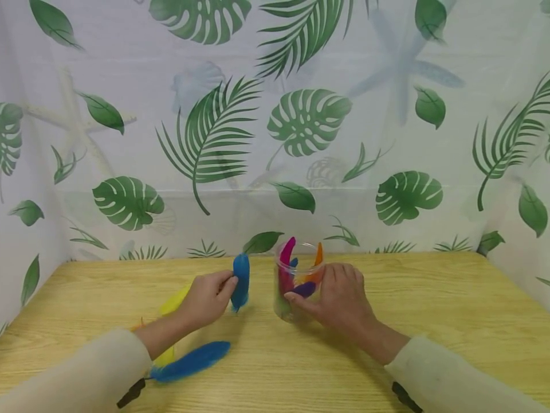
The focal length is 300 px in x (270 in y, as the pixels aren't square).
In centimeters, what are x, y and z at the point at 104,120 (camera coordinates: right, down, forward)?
(-30.6, -17.2, 50.7)

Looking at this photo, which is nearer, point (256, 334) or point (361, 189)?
point (256, 334)

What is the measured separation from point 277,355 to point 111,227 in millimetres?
453

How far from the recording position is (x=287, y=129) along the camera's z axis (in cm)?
54.5

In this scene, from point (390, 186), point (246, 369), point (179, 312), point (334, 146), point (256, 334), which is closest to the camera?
point (179, 312)

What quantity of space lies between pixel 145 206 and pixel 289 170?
0.317 meters

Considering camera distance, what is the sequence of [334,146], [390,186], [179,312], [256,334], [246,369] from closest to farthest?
[179,312] < [246,369] < [256,334] < [334,146] < [390,186]

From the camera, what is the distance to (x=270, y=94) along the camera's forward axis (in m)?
0.512

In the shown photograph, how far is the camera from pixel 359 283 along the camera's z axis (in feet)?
1.654

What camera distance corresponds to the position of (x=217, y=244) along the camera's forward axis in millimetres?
683

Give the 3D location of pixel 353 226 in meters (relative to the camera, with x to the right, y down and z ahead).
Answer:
(0.173, 0.050, 0.682)

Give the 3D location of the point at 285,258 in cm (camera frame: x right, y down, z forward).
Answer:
(1.7, 10.1, 52.5)

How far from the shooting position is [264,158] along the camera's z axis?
569mm

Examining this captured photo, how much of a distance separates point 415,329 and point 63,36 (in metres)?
0.794

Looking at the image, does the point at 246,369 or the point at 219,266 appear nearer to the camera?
the point at 246,369

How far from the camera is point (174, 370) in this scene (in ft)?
1.467

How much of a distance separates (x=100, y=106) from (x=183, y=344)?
1.570ft

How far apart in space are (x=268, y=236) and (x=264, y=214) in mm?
69

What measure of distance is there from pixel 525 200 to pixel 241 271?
0.560 metres

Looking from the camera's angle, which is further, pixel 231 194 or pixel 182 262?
pixel 182 262

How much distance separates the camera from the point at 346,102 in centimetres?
53.3

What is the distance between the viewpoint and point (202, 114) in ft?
1.695

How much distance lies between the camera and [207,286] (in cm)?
44.3
